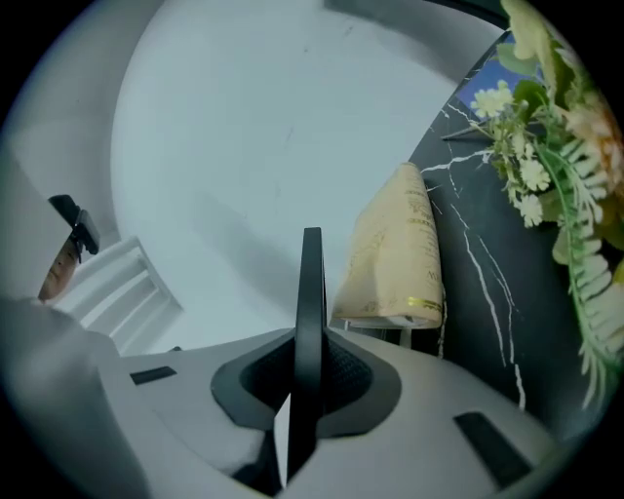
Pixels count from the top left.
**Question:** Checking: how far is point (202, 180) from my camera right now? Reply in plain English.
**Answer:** Estimated at 44.4 cm.

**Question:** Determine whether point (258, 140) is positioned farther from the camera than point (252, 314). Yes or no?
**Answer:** No

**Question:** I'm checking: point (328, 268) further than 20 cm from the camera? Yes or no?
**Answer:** Yes

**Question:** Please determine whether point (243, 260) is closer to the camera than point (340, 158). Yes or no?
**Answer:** No

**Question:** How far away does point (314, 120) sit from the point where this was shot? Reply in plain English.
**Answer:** 31.2 cm, roughly.

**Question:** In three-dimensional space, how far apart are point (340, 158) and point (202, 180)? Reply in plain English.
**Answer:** Looks like 49.6 cm.

